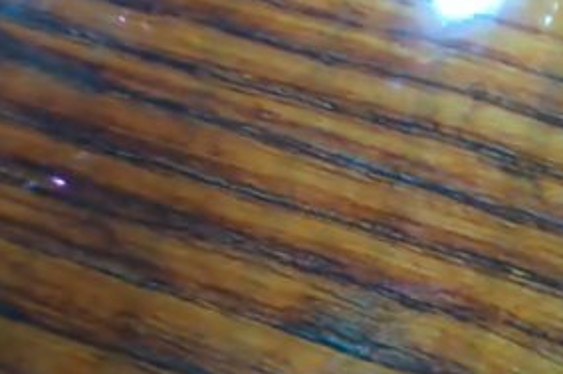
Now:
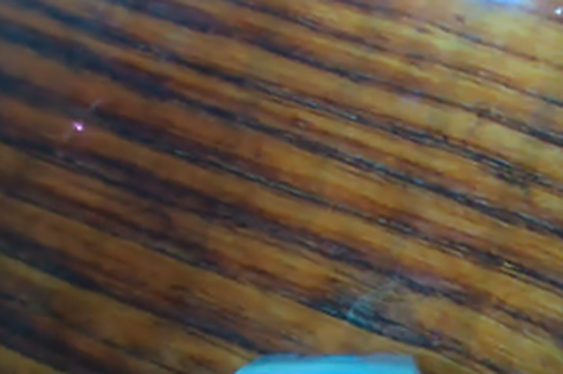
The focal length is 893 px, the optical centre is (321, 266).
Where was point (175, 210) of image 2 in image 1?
[119, 222]
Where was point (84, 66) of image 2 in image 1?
[7, 57]
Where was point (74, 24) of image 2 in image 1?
out of view
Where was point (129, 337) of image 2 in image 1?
out of view
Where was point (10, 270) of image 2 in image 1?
out of view
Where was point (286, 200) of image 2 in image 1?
[251, 206]
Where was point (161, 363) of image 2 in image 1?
out of view
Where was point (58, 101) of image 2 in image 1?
out of view
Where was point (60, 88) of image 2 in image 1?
out of view
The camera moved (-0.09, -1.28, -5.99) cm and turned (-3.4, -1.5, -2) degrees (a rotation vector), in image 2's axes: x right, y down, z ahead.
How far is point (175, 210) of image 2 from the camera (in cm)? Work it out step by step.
In image 1: (119, 222)
Lens distortion: small
With the camera's turn undone = (119, 222) rotated by (3.4, 1.5, 2) degrees = (145, 162)
Shift in y = 162 - 210 = -48 px
Pixels from centre = 162 - 266 = -104 px
Depth = (focal length × move down - pixels from centre × move ahead) / shift = (893 × (-1.28) - (-104) × (-5.99)) / (-48) = (-1143.04 - 622.96) / (-48) = -1766 / (-48) = 36.8 cm
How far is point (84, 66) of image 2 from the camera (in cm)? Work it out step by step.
In image 1: (7, 57)
Lens distortion: small
With the camera's turn undone = (7, 57) rotated by (3.4, 1.5, 2) degrees = (37, -8)
Shift in y = -8 - 66 = -74 px
Pixels from centre = -8 - 266 = -274 px
Depth = (focal length × move down - pixels from centre × move ahead) / shift = (893 × (-1.28) - (-274) × (-5.99)) / (-74) = (-1143.04 - 1641.26) / (-74) = -2784.3 / (-74) = 37.6 cm
